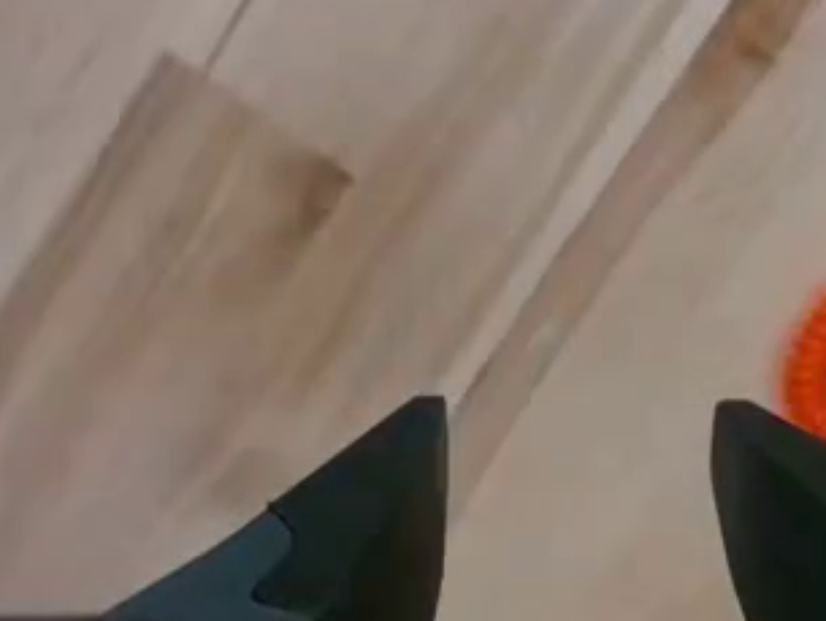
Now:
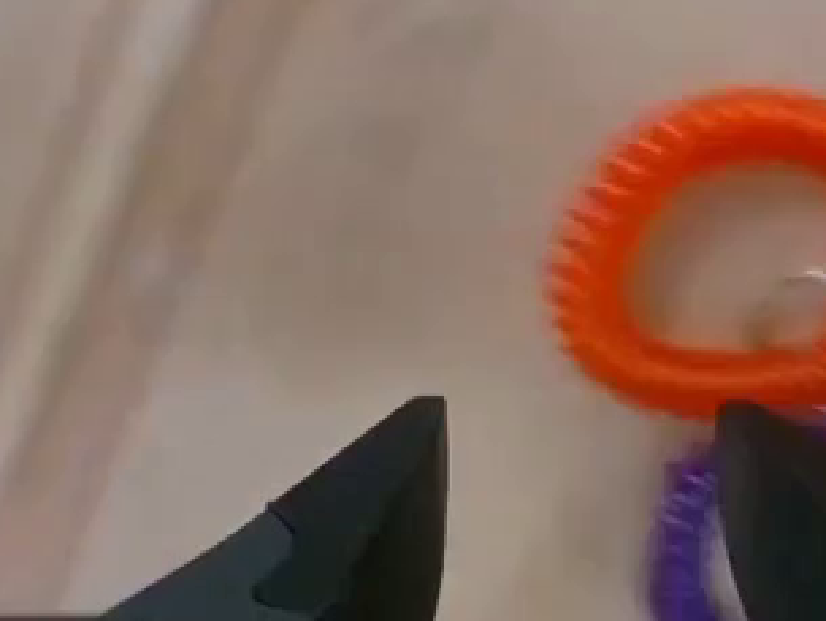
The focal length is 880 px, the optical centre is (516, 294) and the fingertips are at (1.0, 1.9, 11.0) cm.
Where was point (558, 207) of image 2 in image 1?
[796, 322]
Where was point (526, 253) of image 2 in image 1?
[770, 350]
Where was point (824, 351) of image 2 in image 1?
out of view
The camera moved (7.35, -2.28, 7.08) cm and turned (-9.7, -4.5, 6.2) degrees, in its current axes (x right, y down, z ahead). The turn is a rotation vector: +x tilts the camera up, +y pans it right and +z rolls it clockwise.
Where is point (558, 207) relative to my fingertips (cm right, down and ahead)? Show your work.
In image 1: (796, 322)
Lens distortion: small
Corrected for the turn = (796, 322) rotated by (9.7, 4.5, -6.2) degrees = (871, 135)
Parallax in x = 871 − 558 = 313 px
Pixels from centre = 871 − 516 = 355 px
Depth = (focal length × move right − pixels from centre × move ahead) / parallax = (880 × 7.35 − 355 × 7.08) / 313 = (6468 − 2513.4) / 313 = 3954.6 / 313 = 12.6 cm
Right of the camera = (x − centre x) × depth / focal length = (558 − 516) × 12.6 / 880 = 0.6 cm
Down from the camera = (y − centre y) × depth / focal length = (207 − 294) × 12.6 / 880 = -1.2 cm
Offset = (right, down, depth) − fingertips = (0.6, -1.2, 12.6) − (1.0, 1.9, 11.0) = (-0.4, -3.1, 1.6) cm
Between the fingers? no
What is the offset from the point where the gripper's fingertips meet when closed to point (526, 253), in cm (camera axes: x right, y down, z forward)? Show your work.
In image 1: (770, 350)
Lens distortion: small
Corrected for the turn = (770, 350) rotated by (9.7, 4.5, -6.2) degrees = (845, 168)
Parallax in x = 845 − 526 = 319 px
Pixels from centre = 845 − 516 = 329 px
Depth = (focal length × move right − pixels from centre × move ahead) / parallax = (880 × 7.35 − 329 × 7.08) / 319 = (6468 − 2329.32) / 319 = 4138.68 / 319 = 13.0 cm
Right of the camera = (x − centre x) × depth / focal length = (526 − 516) × 13.0 / 880 = 0.1 cm
Down from the camera = (y − centre y) × depth / focal length = (253 − 294) × 13.0 / 880 = -0.6 cm
Offset = (right, down, depth) − fingertips = (0.1, -0.6, 13.0) − (1.0, 1.9, 11.0) = (-0.9, -2.5, 2.0) cm
Between the fingers? no
